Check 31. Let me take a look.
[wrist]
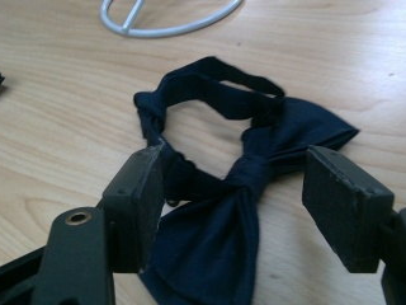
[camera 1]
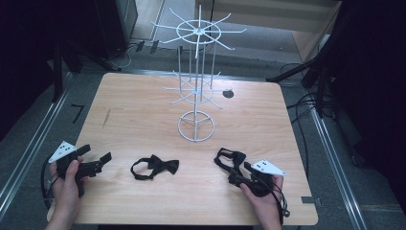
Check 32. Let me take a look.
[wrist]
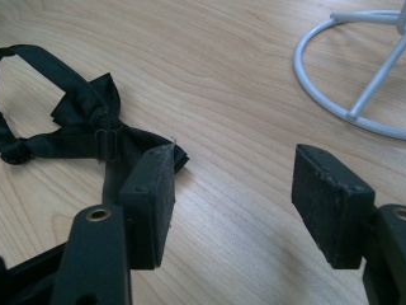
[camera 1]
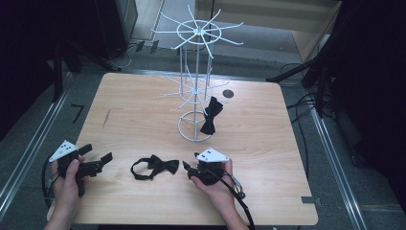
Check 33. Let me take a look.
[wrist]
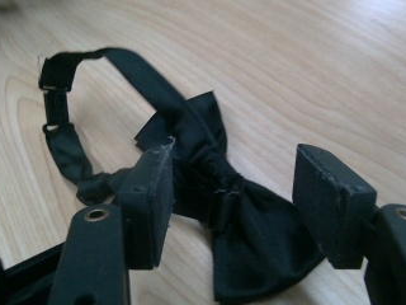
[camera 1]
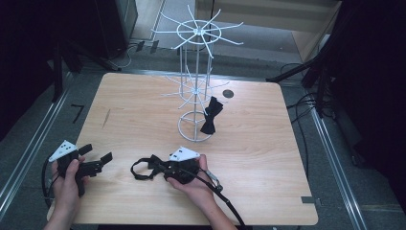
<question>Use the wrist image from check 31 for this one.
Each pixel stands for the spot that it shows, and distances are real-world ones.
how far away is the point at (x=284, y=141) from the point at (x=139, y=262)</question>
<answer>76 millimetres</answer>
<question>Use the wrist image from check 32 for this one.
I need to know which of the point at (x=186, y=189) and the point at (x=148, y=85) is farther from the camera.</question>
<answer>The point at (x=148, y=85)</answer>
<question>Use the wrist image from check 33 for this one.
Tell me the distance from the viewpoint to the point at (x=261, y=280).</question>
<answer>95 millimetres</answer>
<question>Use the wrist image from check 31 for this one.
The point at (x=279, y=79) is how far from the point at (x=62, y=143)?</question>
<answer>137 millimetres</answer>
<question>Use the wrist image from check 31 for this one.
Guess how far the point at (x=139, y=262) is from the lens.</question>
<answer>72 millimetres</answer>
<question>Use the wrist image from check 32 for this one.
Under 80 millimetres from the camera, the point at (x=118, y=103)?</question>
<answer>No</answer>
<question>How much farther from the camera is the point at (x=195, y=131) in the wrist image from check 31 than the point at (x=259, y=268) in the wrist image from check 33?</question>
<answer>59 millimetres</answer>
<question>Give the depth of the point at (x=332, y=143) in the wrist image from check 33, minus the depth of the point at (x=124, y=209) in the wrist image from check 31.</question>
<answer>68 millimetres</answer>
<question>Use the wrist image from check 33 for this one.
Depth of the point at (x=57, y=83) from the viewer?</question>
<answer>144 millimetres</answer>
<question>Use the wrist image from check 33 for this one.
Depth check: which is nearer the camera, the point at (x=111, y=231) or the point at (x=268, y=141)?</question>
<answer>The point at (x=111, y=231)</answer>
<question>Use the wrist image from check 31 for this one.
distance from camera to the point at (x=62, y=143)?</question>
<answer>168 millimetres</answer>
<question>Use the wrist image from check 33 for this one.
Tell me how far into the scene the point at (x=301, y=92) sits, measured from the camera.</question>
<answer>158 millimetres</answer>
